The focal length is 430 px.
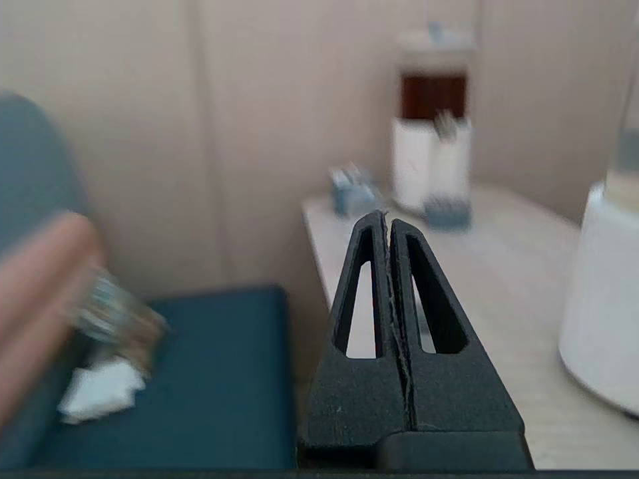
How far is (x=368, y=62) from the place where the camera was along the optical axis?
1.292 metres

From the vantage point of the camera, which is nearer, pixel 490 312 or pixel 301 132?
pixel 490 312

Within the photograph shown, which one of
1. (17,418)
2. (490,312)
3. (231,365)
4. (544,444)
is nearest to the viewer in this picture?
(544,444)

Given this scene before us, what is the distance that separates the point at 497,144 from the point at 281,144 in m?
0.707

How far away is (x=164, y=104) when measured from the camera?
126.6 cm

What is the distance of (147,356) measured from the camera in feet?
3.603

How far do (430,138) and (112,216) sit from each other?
0.980 m

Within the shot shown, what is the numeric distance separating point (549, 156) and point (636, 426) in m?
1.151

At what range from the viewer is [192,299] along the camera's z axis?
4.612ft

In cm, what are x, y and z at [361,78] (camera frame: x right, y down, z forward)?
(12.8, -48.8, 130.5)

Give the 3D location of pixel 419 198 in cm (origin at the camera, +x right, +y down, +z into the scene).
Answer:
(28.0, -11.5, 119.8)

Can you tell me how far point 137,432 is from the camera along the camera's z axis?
90.4 centimetres

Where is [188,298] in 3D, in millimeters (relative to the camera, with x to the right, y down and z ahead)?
(-422, 191, 1418)

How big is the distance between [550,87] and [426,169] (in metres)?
0.564

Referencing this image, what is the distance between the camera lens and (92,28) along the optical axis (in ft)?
3.865

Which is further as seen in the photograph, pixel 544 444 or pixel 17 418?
pixel 17 418

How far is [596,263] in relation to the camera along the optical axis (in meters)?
0.482

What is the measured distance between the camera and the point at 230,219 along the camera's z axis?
1.412 meters

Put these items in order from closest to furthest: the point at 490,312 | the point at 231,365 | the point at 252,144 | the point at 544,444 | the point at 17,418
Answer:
the point at 544,444 < the point at 490,312 < the point at 17,418 < the point at 231,365 < the point at 252,144

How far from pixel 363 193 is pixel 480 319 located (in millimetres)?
597

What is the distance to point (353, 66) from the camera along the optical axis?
1291mm

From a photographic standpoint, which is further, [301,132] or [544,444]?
[301,132]

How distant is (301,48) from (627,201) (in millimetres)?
1033
